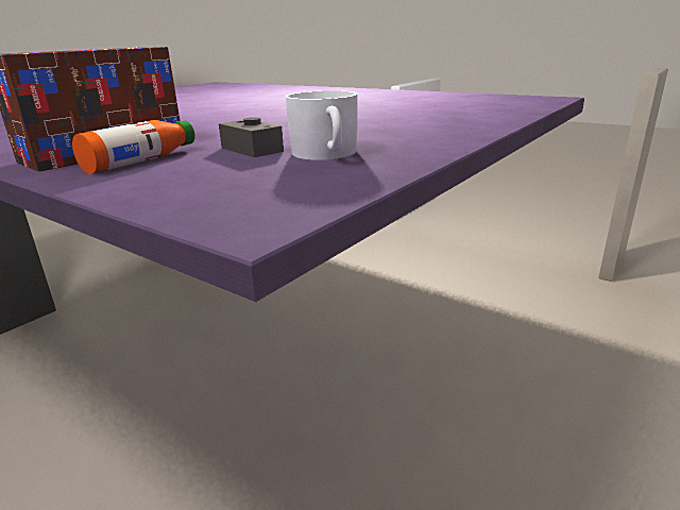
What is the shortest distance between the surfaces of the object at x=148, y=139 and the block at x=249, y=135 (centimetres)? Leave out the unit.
3.1

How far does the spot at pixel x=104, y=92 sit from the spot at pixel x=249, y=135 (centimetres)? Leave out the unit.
18.3

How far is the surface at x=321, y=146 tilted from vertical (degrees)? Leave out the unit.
4

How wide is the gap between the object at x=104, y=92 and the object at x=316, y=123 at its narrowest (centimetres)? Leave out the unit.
17.5

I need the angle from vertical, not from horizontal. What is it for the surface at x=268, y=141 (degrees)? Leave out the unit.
0

